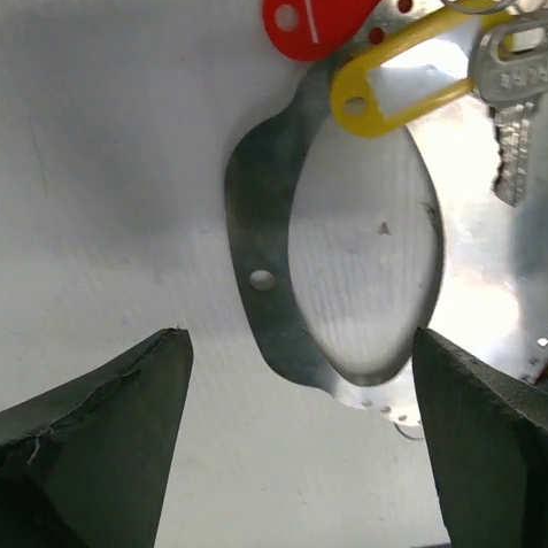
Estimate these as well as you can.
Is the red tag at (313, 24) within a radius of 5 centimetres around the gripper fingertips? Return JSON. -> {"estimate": false}
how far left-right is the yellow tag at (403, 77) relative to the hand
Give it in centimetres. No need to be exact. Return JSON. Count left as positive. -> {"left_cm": -3}
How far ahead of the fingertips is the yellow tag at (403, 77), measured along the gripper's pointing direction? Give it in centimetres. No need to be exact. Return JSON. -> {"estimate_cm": 5}
